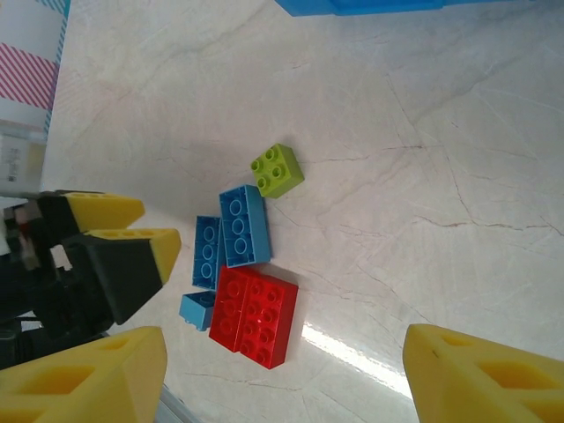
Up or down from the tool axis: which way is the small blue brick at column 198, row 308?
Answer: Shift down.
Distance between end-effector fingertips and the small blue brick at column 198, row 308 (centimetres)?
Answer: 21.4 centimetres, roughly.
